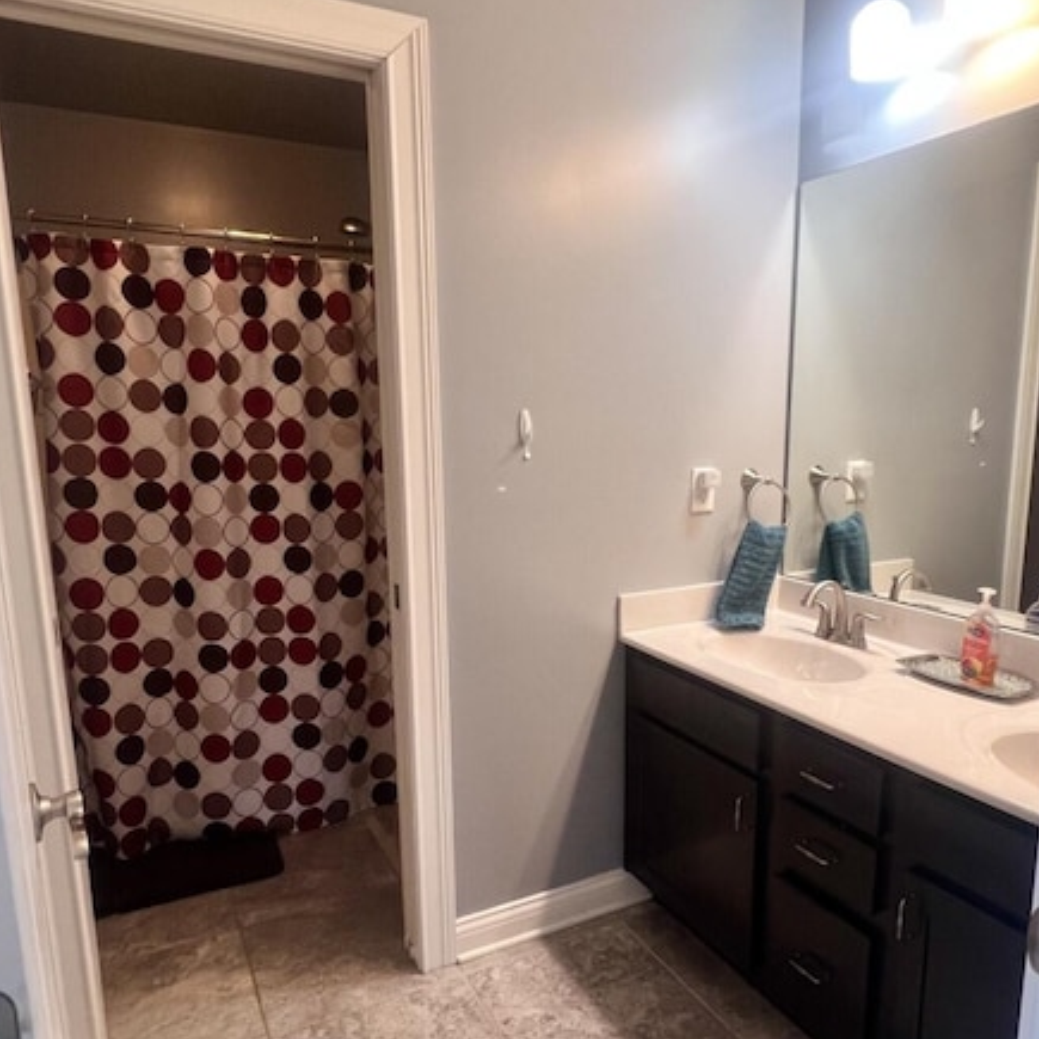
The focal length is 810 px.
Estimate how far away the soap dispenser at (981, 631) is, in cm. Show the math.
Edges: (979, 589), (978, 688)
True size ≈ 21.0 cm
Size in pixels = sqrt((979 - 978)^2 + (688 - 589)^2) = 99 px
Distance from the camera = focal length * true size / size in pixels = 810 * 21.0 / 99 = 171.8 cm
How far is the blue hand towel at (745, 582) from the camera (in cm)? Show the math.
Edges: (766, 524), (732, 632)
True size ≈ 30.1 cm
Size in pixels = sqrt((766 - 732)^2 + (632 - 524)^2) = 113 px
Distance from the camera = focal length * true size / size in pixels = 810 * 30.1 / 113 = 215.8 cm
